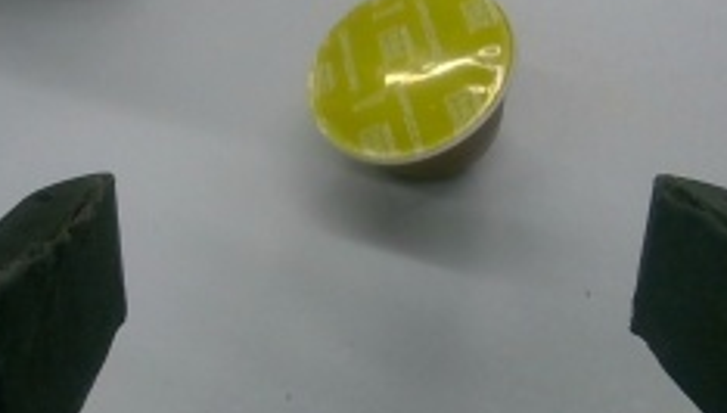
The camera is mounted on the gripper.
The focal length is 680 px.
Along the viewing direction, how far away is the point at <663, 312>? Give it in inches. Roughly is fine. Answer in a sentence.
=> Seen from the camera, the point at <663, 312> lies at a depth of 4 inches.
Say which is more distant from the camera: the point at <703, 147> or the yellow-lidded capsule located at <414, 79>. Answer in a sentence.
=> Of the point at <703, 147> and the yellow-lidded capsule located at <414, 79>, the more distant from the viewpoint is the point at <703, 147>.
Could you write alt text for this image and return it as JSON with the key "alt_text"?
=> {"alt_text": "A small cup with a glossy yellow-green lid on a pale surface, with a dark gripper finger on either side."}
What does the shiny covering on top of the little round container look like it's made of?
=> Foil or glossy plastic film
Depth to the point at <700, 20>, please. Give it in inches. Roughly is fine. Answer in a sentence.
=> The distance between the lens and the point at <700, 20> is 9 inches.
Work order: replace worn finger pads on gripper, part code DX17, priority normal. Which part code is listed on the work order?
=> DX17
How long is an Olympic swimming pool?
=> 50 metres
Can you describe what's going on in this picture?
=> A small round container with a shiny yellow-green lid sits on a plain, pale grey surface. Two dark gripper fingers reach in from the left and right edges, and the container casts a soft shadow.
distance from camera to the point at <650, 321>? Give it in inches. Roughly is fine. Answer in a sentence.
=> Measured from the camera, the point at <650, 321> is 4 inches away.
